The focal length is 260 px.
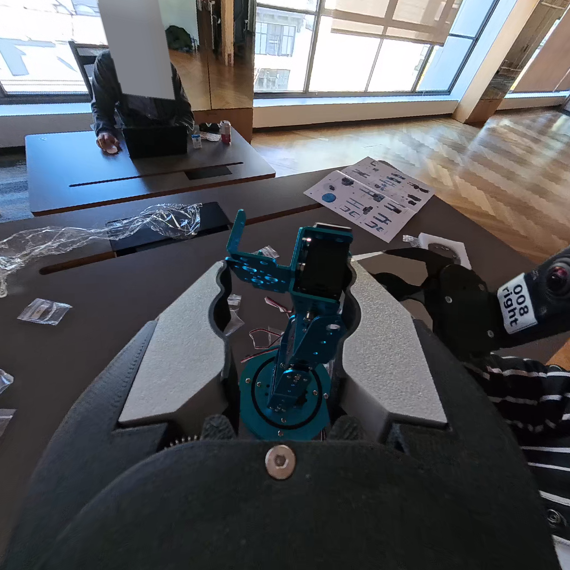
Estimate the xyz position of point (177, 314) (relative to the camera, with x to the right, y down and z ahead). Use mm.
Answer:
(-39, 11, 94)

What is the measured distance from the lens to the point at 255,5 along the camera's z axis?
88.36 inches

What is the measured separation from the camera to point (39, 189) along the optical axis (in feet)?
3.909

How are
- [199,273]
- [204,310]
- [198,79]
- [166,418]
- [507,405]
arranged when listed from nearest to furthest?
[166,418] → [204,310] → [507,405] → [199,273] → [198,79]

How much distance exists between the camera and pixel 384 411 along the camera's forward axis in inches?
2.45

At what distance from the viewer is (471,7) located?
4082mm

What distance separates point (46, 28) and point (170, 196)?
3.033 meters

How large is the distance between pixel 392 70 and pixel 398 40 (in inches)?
15.80

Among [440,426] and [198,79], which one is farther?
[198,79]

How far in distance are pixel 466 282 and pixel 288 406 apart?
0.221 meters

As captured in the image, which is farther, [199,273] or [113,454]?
[199,273]

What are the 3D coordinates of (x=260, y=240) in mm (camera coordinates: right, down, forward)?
(-57, -104, 598)

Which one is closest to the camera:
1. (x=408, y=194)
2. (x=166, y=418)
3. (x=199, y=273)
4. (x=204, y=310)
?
(x=166, y=418)

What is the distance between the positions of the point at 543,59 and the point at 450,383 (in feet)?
26.015

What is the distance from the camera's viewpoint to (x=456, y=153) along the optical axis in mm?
3997

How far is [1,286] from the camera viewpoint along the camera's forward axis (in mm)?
427

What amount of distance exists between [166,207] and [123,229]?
111mm

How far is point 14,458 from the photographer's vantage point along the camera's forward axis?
1.001ft

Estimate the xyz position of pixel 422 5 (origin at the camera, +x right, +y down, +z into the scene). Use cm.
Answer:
(196.7, -400.3, 360.7)

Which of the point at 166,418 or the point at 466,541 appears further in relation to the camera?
the point at 166,418

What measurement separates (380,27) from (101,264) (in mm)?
5019

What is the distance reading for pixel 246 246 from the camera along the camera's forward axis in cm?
57.9

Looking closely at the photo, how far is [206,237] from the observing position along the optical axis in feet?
1.903
